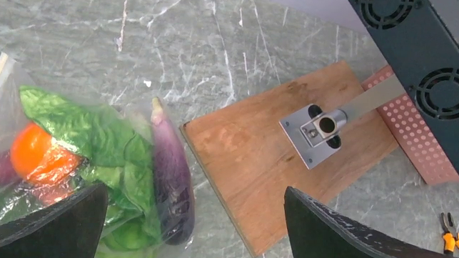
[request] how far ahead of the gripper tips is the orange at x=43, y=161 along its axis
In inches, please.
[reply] About 3.1 in.
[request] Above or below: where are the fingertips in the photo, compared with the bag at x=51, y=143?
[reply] In the photo, the fingertips are below the bag at x=51, y=143.
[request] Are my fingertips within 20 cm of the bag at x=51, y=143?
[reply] Yes.
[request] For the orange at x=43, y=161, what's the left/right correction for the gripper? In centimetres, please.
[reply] Just about 13.4 cm left.
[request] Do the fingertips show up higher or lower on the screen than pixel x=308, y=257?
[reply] The fingertips are higher in the image.
